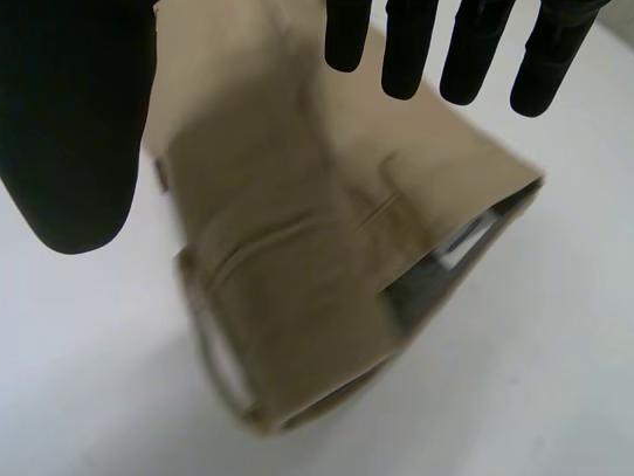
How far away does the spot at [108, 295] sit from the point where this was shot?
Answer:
9.5 inches
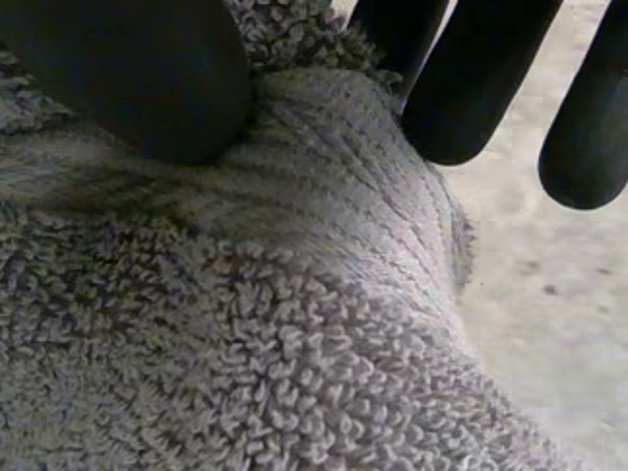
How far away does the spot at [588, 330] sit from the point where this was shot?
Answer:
21.9 inches
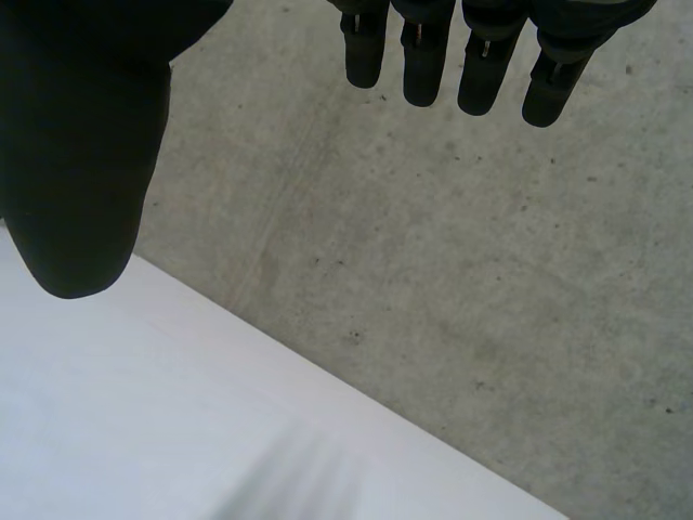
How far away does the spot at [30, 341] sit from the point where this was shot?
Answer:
16.3 inches
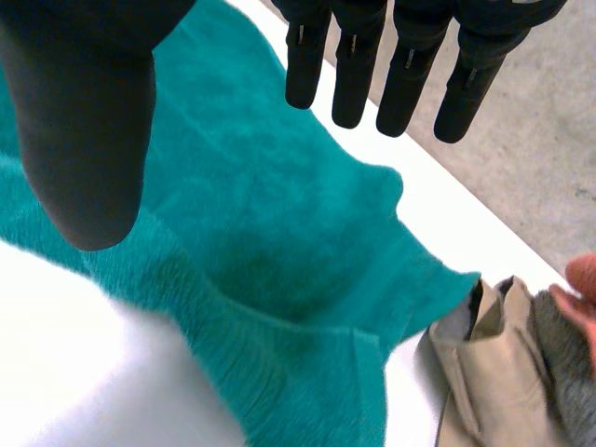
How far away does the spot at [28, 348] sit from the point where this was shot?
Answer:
6.5 inches
